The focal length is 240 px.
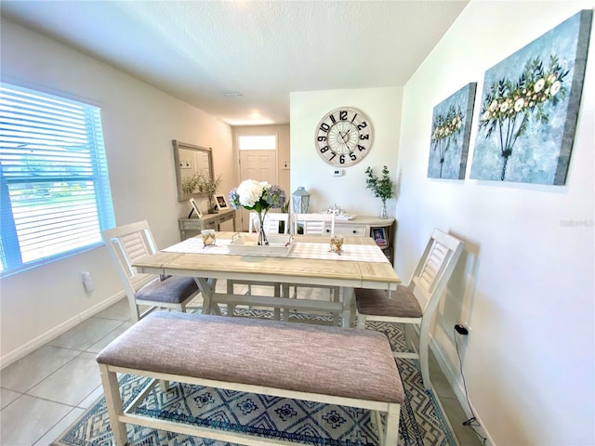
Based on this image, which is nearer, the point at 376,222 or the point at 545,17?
the point at 545,17

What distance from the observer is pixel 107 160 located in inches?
99.3

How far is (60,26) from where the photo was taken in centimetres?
181

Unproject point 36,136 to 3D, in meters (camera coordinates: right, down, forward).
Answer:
(-2.07, -0.69, 1.94)

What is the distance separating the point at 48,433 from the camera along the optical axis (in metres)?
1.34

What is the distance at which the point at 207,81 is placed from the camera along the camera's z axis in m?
2.84

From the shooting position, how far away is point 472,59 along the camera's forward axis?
1512 millimetres

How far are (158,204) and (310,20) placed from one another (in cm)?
276

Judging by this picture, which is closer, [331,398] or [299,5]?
[331,398]

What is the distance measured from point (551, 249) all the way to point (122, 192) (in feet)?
11.3

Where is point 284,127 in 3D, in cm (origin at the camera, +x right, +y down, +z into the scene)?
(-28, -210, 538)

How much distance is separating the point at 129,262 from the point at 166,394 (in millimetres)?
911

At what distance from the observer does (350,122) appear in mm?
3207

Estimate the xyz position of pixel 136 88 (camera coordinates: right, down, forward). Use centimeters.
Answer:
(-188, -156, 284)

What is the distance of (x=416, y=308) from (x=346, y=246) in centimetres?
63

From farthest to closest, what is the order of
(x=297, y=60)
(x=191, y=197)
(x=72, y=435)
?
(x=191, y=197), (x=297, y=60), (x=72, y=435)

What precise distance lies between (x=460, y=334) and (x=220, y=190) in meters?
4.62

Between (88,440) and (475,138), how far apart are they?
2713 mm

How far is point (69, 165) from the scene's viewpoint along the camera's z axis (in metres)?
2.18

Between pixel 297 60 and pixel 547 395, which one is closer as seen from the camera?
pixel 547 395

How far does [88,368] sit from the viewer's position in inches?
70.2

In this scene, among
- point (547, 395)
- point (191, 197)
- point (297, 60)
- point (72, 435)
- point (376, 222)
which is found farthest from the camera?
point (191, 197)

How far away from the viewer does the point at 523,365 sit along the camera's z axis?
105 centimetres
